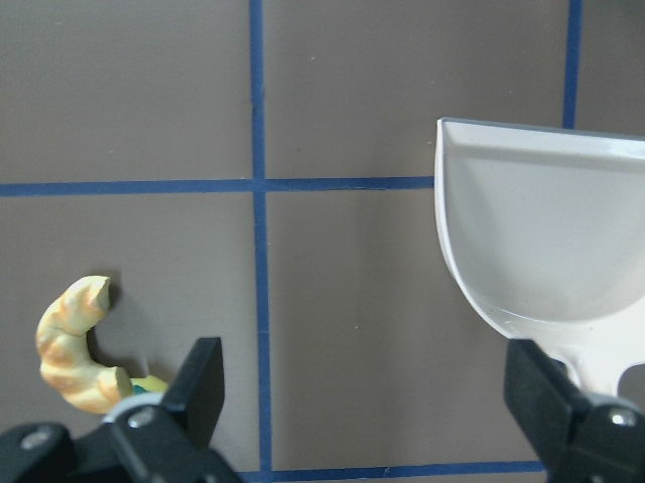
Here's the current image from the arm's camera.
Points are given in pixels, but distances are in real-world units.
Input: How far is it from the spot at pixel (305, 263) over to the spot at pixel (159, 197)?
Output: That's roughly 12.2 cm.
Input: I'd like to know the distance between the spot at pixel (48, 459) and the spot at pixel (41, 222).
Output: I'd say 31.9 cm.
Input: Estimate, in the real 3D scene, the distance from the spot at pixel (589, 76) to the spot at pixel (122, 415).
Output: That's roughly 39.6 cm.
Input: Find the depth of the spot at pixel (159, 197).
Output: It's 35.5 cm away.
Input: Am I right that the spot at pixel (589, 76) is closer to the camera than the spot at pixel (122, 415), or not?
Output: no
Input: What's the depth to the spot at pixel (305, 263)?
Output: Estimated at 36.0 cm.
